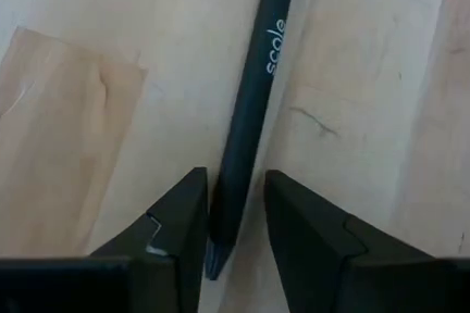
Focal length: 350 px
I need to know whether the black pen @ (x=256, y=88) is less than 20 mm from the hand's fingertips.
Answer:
no
